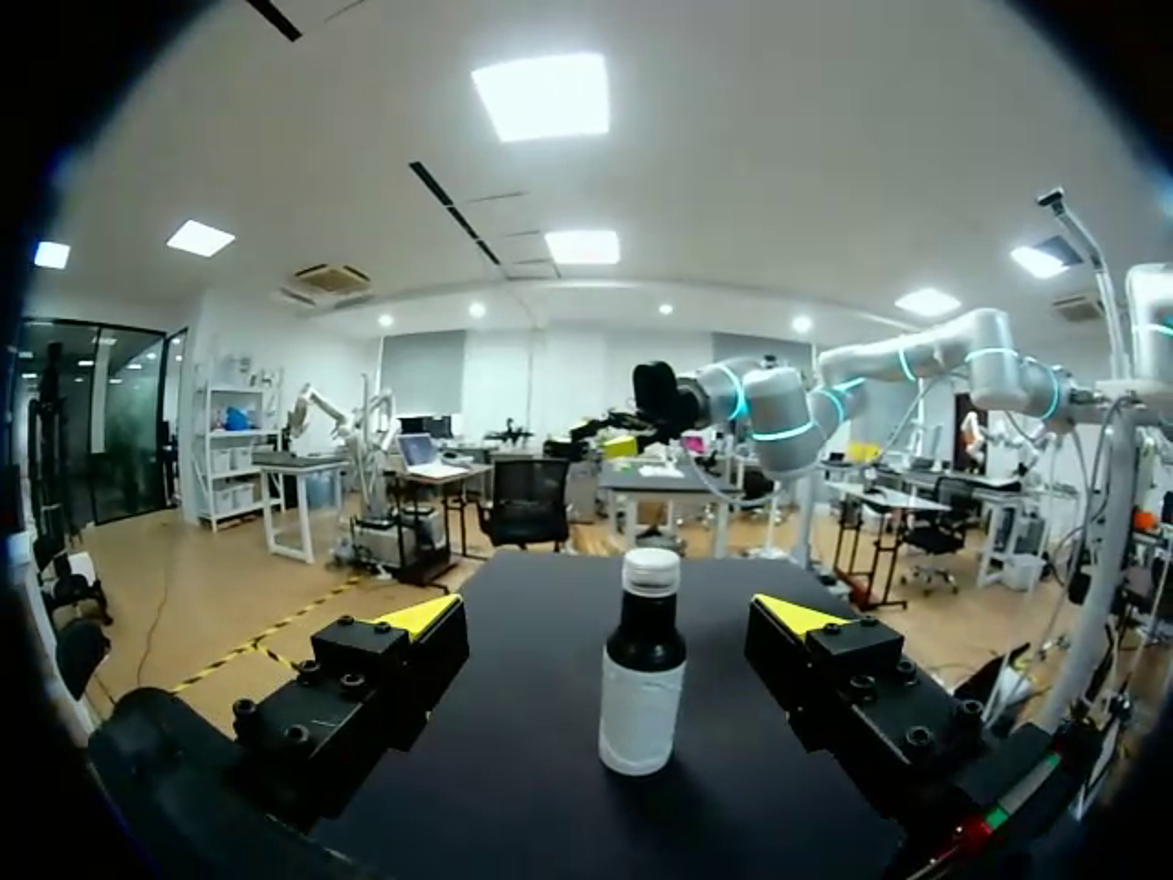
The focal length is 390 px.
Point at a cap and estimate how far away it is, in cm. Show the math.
Pixel: (649, 567)
Endpoints: (624, 572), (679, 572)
Span in the image = 679 − 624 = 55 px
Physical span ≈ 3.8 cm
Distance from the camera = focal length × physical span ÷ span in the image = 390 × 3.8 ÷ 55 = 26.9 cm
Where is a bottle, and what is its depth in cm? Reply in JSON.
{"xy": [646, 649], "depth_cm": 24.7}
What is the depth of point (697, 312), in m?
3.520
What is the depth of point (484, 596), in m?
0.592
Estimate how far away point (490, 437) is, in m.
3.577
